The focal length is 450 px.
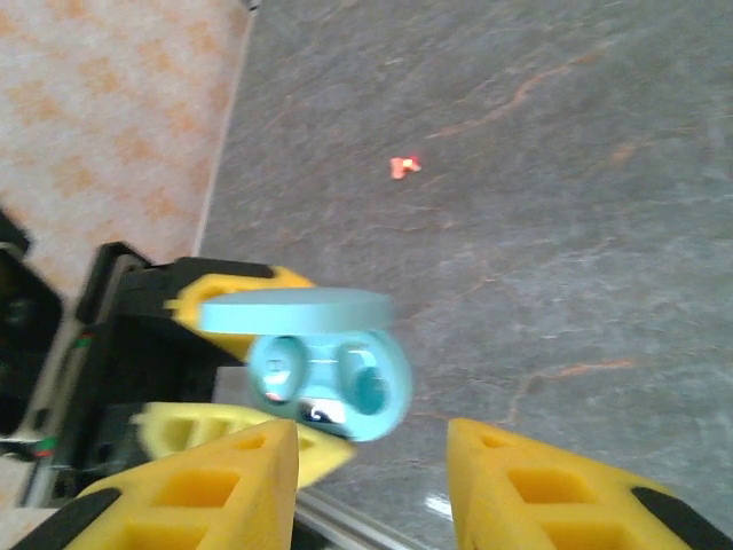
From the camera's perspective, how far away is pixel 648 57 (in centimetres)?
36.5

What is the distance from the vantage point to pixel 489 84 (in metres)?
0.44

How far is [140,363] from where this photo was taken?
171mm

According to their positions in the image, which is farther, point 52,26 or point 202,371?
point 52,26

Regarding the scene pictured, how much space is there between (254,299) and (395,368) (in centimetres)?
5.0

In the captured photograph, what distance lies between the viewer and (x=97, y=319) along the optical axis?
17.1 cm

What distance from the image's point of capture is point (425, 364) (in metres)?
0.42

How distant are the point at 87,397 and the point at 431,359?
31.7 centimetres

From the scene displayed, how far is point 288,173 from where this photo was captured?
589 mm

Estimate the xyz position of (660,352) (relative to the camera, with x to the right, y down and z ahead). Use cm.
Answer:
(21.0, 5.9, 32.2)

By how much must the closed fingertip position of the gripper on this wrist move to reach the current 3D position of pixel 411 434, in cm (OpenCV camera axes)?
(3.8, 11.8, 32.5)

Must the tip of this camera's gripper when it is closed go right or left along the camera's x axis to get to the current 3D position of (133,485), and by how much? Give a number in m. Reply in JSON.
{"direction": "left", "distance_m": 0.035}

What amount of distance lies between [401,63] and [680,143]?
0.994 feet

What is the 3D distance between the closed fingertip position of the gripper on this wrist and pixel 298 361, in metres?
0.06

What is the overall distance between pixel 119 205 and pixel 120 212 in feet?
0.03

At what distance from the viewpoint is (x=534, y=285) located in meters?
0.38

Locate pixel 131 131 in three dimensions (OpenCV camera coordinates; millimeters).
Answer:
(-355, -207, 657)

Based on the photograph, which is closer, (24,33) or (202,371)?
(202,371)

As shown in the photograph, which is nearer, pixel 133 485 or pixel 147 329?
pixel 133 485

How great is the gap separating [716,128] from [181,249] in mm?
708

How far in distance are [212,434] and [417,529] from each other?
1.054 feet

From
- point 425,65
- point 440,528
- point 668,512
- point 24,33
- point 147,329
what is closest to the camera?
point 668,512

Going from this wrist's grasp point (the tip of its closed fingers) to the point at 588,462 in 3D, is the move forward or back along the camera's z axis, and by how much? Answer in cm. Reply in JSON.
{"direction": "back", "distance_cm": 2.3}

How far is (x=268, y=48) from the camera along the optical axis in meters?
0.67

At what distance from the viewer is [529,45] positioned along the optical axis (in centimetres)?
42.8

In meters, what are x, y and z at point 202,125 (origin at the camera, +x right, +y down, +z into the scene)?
(-0.284, -0.245, 0.748)

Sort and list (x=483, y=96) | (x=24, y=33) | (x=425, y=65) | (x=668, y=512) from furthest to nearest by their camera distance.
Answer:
(x=24, y=33) → (x=425, y=65) → (x=483, y=96) → (x=668, y=512)
